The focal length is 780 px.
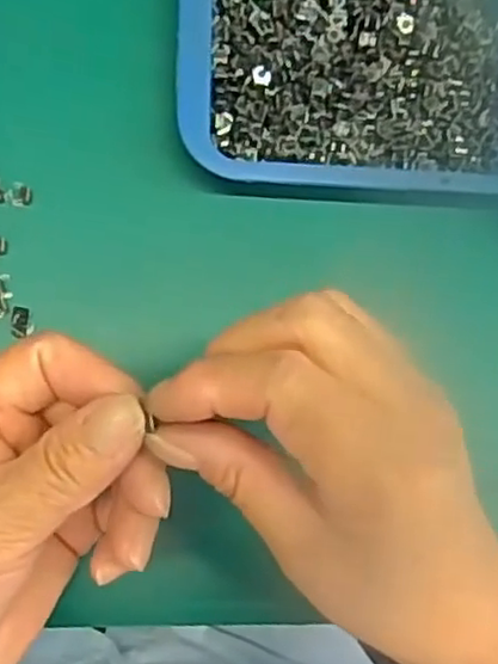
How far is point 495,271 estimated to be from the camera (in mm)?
373

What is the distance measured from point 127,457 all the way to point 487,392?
0.207m

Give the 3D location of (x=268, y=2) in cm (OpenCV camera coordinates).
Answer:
(0.7, -12.7, 32.9)

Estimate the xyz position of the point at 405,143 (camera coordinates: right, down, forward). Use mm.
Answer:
(64, -75, 339)

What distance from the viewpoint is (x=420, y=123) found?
339 millimetres

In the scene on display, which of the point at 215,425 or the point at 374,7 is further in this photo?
the point at 374,7

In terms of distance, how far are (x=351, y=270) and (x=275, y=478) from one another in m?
0.180

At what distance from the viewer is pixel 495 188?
1.099 ft

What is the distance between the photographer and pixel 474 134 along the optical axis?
0.343 m

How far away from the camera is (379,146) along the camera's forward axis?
0.336 metres

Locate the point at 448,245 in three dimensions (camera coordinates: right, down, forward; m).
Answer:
(0.092, -0.038, 0.375)

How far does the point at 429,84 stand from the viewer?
339 millimetres

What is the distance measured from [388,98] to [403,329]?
0.103m

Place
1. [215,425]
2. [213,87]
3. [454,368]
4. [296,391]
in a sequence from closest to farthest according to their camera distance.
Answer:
[296,391], [215,425], [213,87], [454,368]

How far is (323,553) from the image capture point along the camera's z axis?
21.2 centimetres

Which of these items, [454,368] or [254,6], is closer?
[254,6]

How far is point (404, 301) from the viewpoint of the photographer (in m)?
0.377

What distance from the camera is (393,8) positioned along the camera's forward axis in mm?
342

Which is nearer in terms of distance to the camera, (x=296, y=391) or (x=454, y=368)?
(x=296, y=391)

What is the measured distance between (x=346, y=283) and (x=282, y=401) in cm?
19.0

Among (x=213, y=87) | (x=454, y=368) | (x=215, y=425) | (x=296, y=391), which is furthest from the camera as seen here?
(x=454, y=368)

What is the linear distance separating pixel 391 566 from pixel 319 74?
20.5cm

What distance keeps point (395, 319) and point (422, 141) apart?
8.1cm
